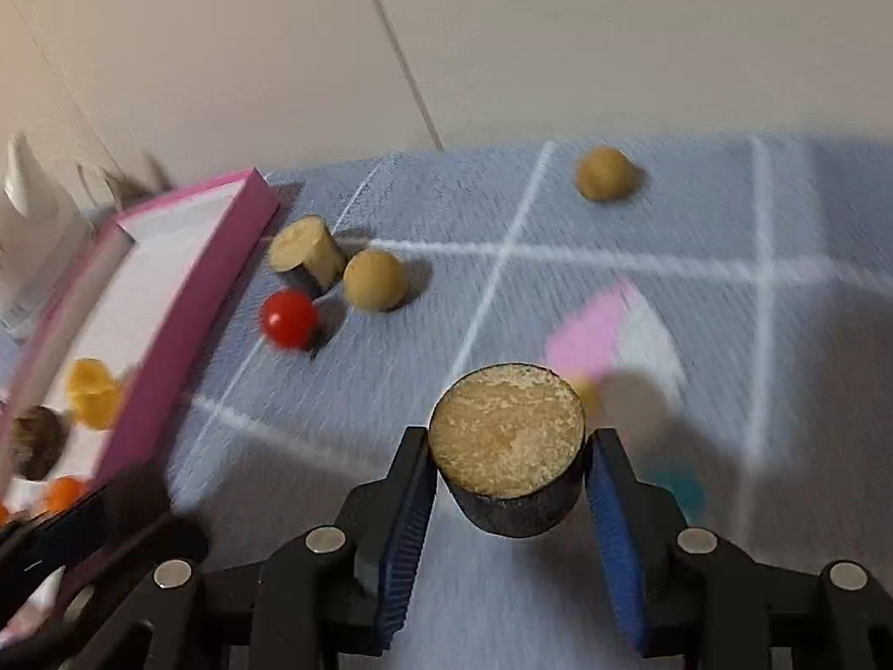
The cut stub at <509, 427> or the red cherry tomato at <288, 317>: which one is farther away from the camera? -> red cherry tomato
